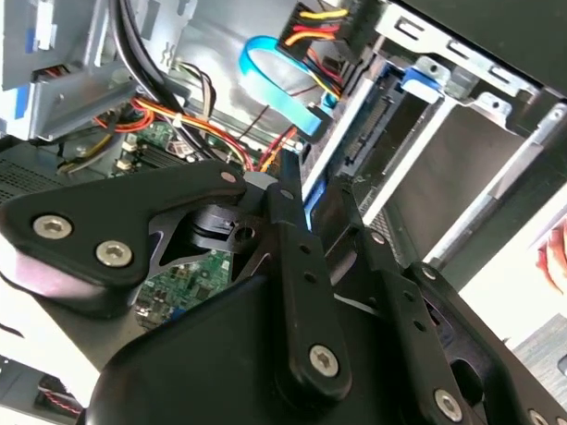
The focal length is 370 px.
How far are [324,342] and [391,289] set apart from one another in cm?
3.3

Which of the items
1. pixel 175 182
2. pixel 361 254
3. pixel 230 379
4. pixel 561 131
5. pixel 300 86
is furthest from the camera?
pixel 300 86

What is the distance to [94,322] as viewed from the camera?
6.7 cm

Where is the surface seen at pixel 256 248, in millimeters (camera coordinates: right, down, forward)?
(-8, 11, 106)

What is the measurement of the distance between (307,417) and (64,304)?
0.05 m

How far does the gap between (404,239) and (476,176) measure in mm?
78

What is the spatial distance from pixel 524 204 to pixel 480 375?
0.12 meters

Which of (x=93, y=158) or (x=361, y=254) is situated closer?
(x=361, y=254)

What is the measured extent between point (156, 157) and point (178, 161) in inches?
0.83

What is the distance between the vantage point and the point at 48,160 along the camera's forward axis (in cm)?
35.4

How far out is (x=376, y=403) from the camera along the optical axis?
0.07 m

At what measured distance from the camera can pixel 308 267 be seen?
0.282 feet

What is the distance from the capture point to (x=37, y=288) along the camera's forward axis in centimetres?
6.5

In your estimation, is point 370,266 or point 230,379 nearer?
point 230,379

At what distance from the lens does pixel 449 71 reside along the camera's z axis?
16.6cm

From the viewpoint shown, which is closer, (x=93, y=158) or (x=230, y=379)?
(x=230, y=379)

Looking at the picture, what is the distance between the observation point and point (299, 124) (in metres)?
0.15

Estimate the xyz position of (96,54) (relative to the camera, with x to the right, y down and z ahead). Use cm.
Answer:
(-11.5, -9.8, 22.2)

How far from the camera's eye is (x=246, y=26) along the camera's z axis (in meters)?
0.30

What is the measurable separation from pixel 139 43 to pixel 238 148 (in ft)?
0.31

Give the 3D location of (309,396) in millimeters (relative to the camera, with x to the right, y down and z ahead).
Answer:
(4, 30, 59)

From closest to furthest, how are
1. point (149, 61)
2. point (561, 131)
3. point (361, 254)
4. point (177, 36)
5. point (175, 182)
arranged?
point (175, 182), point (361, 254), point (561, 131), point (149, 61), point (177, 36)

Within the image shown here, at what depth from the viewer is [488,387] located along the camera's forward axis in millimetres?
88
